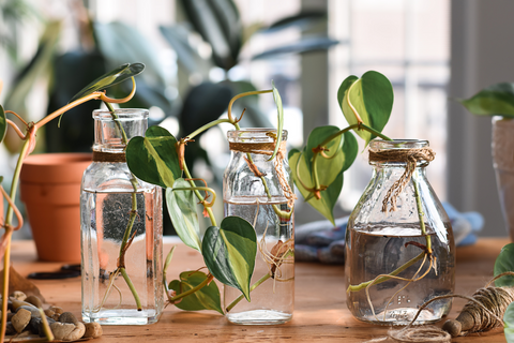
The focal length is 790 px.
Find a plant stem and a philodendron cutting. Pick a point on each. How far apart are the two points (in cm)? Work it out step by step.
Plant stem: pixel (131, 218), depth ≈ 55.9 cm
Philodendron cutting: pixel (221, 237), depth ≈ 52.1 cm
Gap across the image ≈ 6.6 cm
Depth gap = 55.9 - 52.1 = 3.8 cm
Distance = sqrt(gap across the image^2 + depth gap^2) = sqrt(6.6^2 + 3.8^2) = 7.6 cm
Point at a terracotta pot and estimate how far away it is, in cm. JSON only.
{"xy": [55, 203], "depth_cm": 73.2}
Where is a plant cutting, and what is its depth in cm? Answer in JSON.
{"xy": [383, 209], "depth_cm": 54.9}
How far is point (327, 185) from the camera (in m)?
0.607
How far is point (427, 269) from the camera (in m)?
0.546
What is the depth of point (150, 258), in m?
0.567
